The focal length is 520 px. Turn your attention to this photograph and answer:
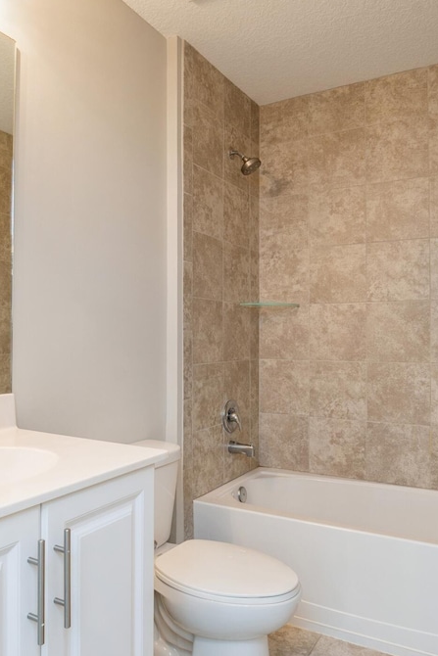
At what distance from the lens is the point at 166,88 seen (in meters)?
2.37

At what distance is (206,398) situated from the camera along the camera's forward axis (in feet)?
8.14

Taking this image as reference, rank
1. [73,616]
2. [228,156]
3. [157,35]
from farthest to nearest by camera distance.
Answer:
[228,156]
[157,35]
[73,616]

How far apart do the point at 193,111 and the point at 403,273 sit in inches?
51.5

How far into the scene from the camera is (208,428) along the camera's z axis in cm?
249

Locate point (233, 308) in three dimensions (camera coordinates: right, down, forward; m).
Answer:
(0.08, -0.10, 2.76)

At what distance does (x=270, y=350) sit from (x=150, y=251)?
3.56ft

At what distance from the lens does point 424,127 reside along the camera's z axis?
2665 mm

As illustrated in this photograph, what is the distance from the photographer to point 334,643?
203 cm

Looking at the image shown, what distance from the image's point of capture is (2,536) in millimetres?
844

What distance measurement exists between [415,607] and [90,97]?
223 cm

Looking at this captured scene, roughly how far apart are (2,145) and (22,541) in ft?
3.82

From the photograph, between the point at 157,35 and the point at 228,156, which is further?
the point at 228,156

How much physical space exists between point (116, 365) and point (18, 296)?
55cm

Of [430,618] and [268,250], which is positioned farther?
[268,250]

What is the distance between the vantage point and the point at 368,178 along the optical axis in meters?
2.80

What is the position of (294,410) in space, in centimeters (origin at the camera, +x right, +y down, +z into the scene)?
(42, 47, 295)

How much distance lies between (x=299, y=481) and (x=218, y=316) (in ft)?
3.31

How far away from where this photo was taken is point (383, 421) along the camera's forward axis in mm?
2715

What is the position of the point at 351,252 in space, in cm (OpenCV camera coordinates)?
(70, -41, 282)

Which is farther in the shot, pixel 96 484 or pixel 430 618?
pixel 430 618

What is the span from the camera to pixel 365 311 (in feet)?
9.11

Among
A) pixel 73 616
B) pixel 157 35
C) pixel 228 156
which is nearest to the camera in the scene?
pixel 73 616
